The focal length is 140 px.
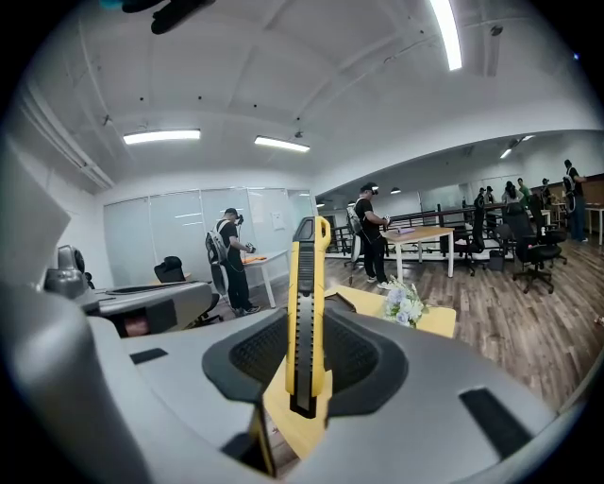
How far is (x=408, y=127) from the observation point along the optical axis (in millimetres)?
1965

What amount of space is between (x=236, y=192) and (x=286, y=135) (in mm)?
1780

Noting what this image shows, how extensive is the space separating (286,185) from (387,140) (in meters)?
2.664

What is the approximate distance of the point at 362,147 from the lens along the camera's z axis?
9.290 feet

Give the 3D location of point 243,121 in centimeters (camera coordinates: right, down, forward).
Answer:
(-118.1, -230.2, 216.2)

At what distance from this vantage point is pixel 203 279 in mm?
2416

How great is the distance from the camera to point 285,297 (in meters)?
2.268

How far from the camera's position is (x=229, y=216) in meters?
1.990

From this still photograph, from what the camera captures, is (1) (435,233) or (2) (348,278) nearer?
(1) (435,233)

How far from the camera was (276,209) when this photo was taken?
352.1cm

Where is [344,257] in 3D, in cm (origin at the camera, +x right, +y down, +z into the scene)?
(114.5, 47.8, 403.8)

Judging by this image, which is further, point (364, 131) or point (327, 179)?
point (327, 179)

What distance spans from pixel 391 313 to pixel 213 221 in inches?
124.16

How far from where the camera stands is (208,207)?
2560 millimetres

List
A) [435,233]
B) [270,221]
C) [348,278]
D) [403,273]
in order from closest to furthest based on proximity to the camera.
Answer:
[435,233]
[403,273]
[348,278]
[270,221]

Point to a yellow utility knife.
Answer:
[305,311]

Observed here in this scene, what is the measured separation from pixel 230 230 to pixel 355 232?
175.1 centimetres

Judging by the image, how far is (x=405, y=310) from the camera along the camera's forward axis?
337 mm
